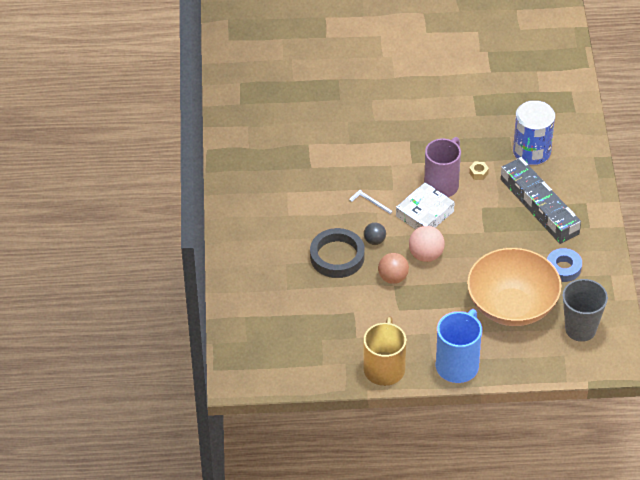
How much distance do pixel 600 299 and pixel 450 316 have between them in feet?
0.92

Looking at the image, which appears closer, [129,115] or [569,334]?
[569,334]

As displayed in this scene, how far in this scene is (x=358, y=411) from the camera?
192.80 inches

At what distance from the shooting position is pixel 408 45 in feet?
14.40

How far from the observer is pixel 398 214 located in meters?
4.08

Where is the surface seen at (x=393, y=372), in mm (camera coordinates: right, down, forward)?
(130, 234, 3810)

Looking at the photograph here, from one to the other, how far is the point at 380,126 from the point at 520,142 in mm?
289

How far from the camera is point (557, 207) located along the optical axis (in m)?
4.05

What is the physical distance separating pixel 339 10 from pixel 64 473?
121.4cm

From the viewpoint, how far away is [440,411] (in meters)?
4.89

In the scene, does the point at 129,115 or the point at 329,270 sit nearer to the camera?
the point at 329,270

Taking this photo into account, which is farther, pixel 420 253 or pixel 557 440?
pixel 557 440

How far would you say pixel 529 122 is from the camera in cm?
409.6

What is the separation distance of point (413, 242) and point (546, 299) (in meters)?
0.27

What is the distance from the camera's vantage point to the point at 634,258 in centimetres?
518.0

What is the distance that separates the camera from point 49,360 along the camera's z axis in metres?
5.00

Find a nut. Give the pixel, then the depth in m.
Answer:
[478, 167], 4.161 m

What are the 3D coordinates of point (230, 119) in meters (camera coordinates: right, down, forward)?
(-0.177, -0.238, 4.260)
